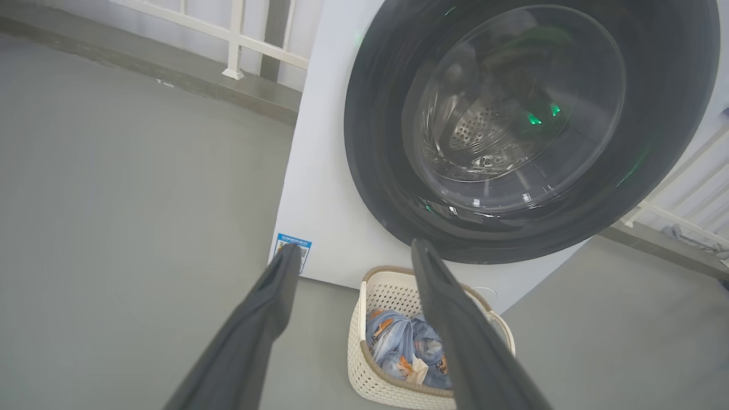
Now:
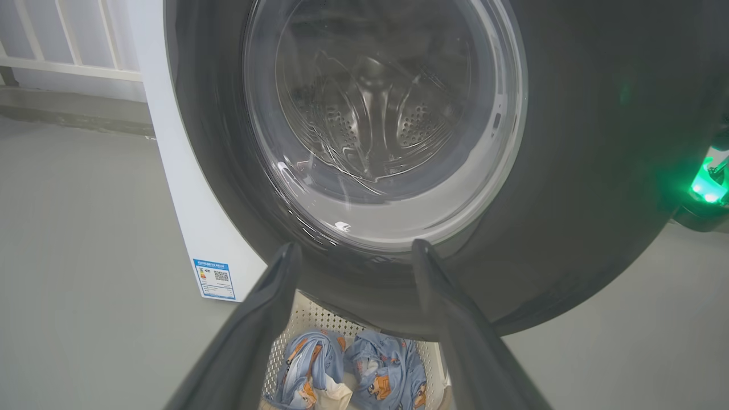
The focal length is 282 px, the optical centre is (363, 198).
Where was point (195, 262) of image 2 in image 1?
[278, 236]
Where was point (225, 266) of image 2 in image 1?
[308, 244]
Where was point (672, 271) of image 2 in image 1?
[628, 286]
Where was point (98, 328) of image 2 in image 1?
[164, 291]
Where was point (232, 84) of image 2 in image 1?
[409, 86]
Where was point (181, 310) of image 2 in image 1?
[246, 279]
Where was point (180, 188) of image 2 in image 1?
[301, 166]
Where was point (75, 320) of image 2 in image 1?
[136, 282]
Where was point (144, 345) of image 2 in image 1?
[218, 312]
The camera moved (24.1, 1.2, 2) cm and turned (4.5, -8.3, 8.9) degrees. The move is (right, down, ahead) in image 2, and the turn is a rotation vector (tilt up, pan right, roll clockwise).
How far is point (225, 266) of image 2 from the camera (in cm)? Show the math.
Match in image 1: (308, 244)
Lens distortion: small
Corrected for the turn = (308, 244) rotated by (-4.5, 8.3, -8.9) degrees = (358, 271)
Shift in x = 358 − 225 = 133 px
Pixels from centre = 358 − 363 = -5 px
Depth = (focal length × move right − pixels from centre × move ahead) / shift = (282 × 24.1 − (-5) × 2) / 133 = (6796.2 − (-10)) / 133 = 6806.2 / 133 = 51.2 cm
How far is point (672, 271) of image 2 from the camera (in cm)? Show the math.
Match in image 1: (628, 286)
Lens distortion: too large to triangulate
Estimated depth ≈ 87.4 cm
